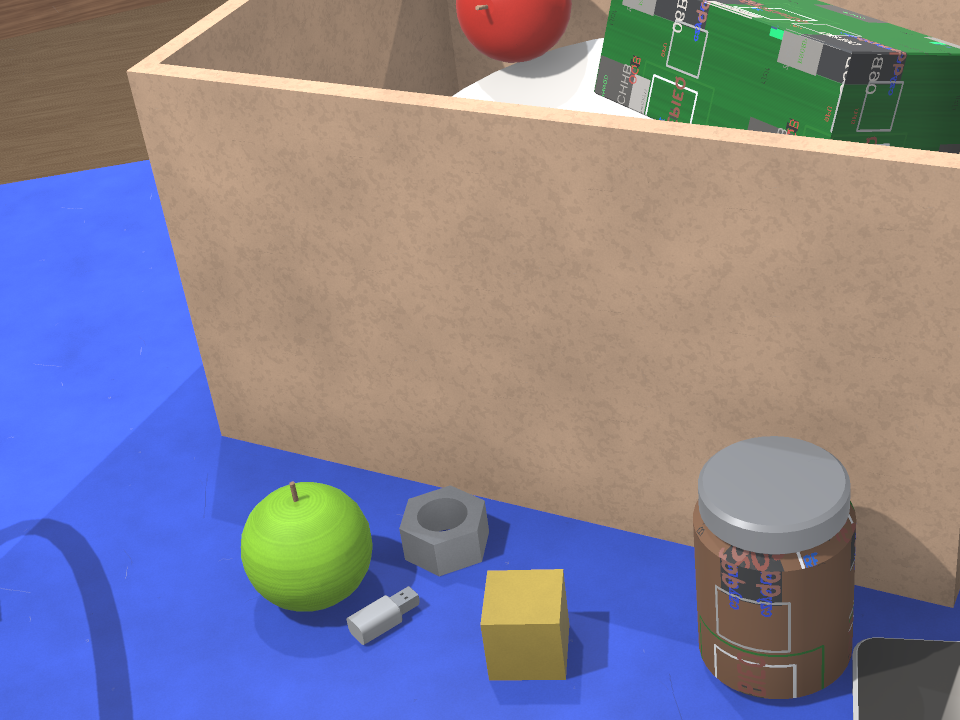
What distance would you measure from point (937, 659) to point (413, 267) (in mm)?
291

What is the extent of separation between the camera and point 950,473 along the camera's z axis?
65.5 cm

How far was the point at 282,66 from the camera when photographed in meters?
0.838

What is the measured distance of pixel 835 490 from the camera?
0.621 metres

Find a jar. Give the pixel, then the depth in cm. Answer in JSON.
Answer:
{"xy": [775, 567], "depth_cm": 61.5}

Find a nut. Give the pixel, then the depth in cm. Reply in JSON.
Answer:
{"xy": [439, 543], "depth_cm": 74.0}

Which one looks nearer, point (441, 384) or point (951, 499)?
point (951, 499)

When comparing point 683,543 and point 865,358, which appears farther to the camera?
point 683,543

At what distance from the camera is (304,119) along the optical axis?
708 millimetres

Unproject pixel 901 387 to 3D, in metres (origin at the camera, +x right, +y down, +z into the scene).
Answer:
(0.174, 0.011, 0.642)

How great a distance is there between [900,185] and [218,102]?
1.040ft

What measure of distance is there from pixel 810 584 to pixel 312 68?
41.6 centimetres

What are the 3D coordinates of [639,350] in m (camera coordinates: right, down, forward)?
(0.071, -0.004, 0.695)

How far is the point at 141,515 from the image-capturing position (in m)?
0.816

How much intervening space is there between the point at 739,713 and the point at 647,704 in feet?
0.129

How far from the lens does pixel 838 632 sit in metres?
0.646

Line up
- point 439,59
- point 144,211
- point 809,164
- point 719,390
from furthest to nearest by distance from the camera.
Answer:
1. point 144,211
2. point 439,59
3. point 719,390
4. point 809,164

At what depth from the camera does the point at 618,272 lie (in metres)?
0.676

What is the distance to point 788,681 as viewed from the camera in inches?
25.57
